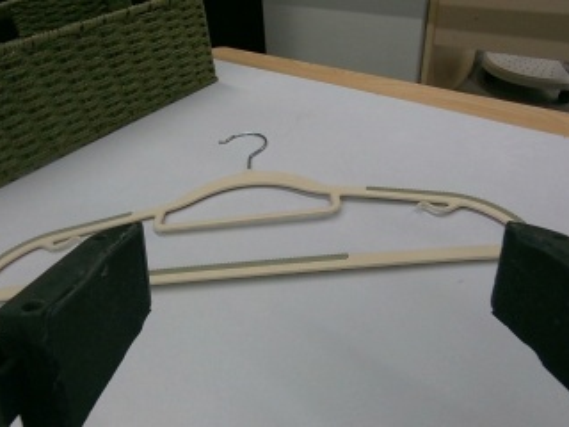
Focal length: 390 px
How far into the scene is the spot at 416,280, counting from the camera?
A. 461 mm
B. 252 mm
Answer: B. 252 mm
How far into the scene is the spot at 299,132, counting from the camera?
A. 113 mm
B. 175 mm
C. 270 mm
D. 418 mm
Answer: D. 418 mm
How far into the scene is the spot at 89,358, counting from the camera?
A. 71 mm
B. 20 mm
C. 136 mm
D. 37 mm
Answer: A. 71 mm
